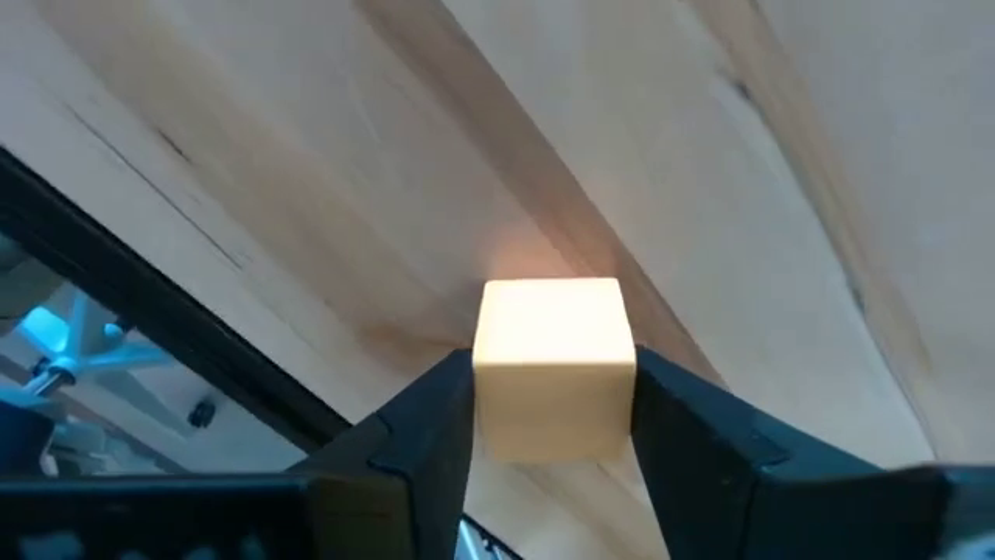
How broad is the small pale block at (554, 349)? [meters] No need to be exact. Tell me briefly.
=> To fit around the small pale block at (554, 349), the fingers should spread 0.03 m.
